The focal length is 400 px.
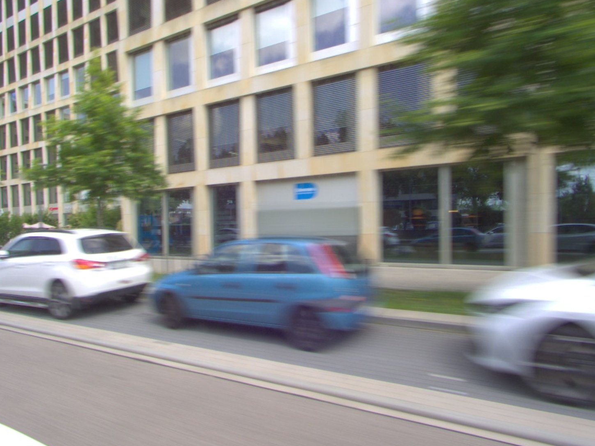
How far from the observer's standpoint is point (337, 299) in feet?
16.3

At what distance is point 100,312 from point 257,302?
3.98 m

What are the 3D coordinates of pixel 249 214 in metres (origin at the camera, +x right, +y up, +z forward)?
(-2.19, 0.36, 18.01)

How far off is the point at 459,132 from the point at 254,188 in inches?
451

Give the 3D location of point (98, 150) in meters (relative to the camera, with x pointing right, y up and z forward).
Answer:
(-6.90, 2.40, 13.55)

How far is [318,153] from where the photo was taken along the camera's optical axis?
54.9ft

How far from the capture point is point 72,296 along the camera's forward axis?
6.89m

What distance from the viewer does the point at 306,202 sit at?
671 inches

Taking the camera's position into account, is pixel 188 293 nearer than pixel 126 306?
Yes

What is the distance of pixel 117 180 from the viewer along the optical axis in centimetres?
1257

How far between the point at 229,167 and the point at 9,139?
44863mm

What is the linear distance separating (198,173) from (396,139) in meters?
13.1

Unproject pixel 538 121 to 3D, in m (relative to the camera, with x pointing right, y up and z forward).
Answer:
(3.40, 1.37, 6.00)

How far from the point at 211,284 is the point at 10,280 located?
4990 mm

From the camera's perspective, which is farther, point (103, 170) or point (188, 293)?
point (103, 170)

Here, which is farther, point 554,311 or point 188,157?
point 188,157

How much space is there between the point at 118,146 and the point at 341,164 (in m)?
8.15

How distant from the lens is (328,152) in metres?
16.5

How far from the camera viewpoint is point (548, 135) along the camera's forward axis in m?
6.63

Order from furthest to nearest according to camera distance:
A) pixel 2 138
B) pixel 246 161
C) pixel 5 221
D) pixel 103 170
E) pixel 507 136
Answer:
1. pixel 2 138
2. pixel 5 221
3. pixel 246 161
4. pixel 103 170
5. pixel 507 136

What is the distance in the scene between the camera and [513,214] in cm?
1352

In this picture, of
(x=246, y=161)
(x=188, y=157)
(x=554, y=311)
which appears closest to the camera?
(x=554, y=311)

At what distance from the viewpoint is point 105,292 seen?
7.11 metres
